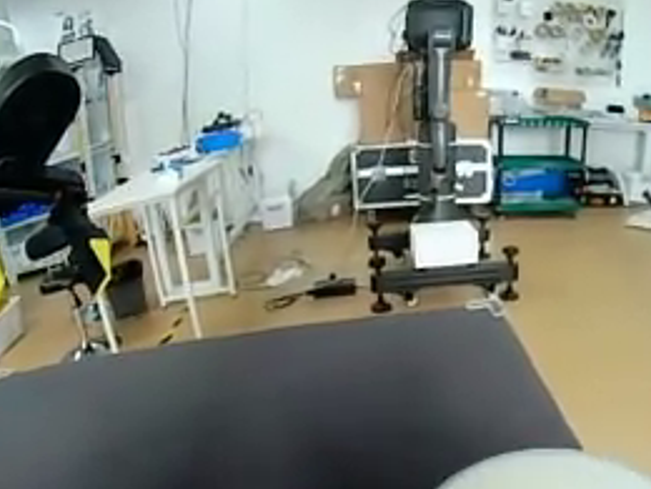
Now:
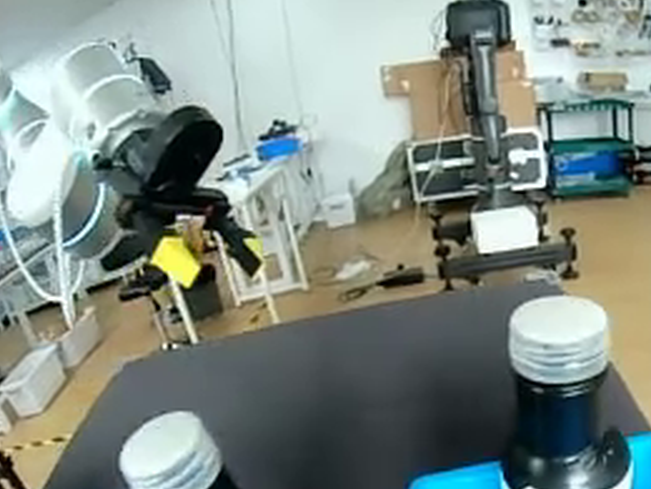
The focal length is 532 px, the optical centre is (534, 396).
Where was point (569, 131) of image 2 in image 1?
[520, 147]
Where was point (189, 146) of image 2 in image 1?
[28, 111]
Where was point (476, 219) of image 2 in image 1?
[416, 231]
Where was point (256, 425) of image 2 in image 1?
[111, 484]
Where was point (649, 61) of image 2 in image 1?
[609, 81]
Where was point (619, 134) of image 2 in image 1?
[571, 153]
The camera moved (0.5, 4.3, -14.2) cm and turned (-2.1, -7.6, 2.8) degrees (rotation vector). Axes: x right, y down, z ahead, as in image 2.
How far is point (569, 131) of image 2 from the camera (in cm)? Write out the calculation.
Same point in image 1: (520, 147)
Lens distortion: too large to triangulate
Estimated depth ≈ 381.4 cm
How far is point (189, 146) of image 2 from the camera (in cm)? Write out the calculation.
Same point in image 1: (28, 111)
Lens distortion: too large to triangulate
Estimated depth ≈ 35.1 cm
